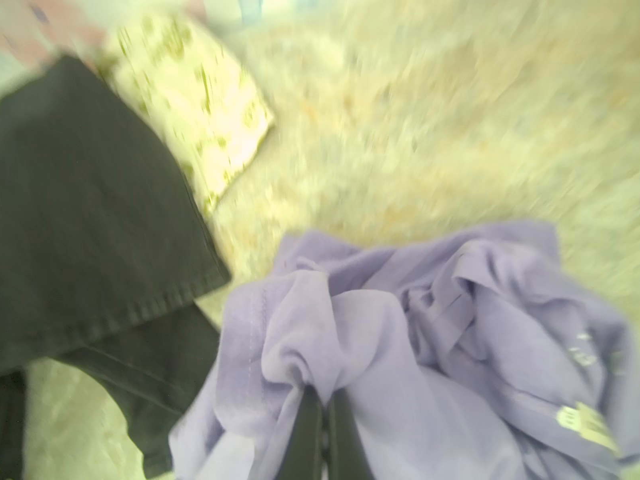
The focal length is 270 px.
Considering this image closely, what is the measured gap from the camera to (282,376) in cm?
9.2

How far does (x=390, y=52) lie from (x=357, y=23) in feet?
0.162

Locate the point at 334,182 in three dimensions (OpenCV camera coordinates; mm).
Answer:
(14, -56, 278)

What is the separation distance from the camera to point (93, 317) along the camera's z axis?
22.0 centimetres

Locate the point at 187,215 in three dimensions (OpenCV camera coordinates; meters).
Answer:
(-0.137, -0.024, 0.281)

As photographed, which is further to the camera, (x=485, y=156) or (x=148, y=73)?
(x=148, y=73)

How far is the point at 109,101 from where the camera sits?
0.877ft

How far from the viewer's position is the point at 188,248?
275mm

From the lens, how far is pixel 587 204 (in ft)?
0.752

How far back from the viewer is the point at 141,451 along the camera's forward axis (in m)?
0.293

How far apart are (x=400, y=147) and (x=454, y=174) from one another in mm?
57

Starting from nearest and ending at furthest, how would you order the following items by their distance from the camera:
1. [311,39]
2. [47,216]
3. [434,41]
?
[47,216], [434,41], [311,39]

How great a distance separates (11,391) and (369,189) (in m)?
0.466

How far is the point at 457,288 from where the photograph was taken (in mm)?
186

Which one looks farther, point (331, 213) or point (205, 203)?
point (205, 203)

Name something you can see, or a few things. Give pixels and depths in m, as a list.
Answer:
- cloth (459, 332): 0.182 m

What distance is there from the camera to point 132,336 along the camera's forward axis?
24.8cm

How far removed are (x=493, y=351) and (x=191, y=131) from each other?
33.4cm
